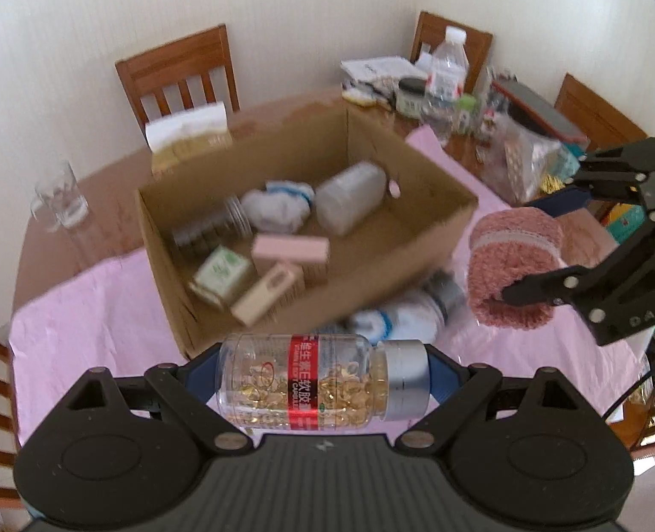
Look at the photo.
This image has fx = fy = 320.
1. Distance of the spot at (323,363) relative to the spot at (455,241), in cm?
24.3 centimetres.
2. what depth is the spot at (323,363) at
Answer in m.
0.122 metres.
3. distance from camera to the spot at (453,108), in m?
0.461 metres.
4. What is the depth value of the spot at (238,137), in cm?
54.7 centimetres.
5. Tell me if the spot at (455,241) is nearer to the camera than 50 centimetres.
Yes.
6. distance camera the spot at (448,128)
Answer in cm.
49.9 centimetres.
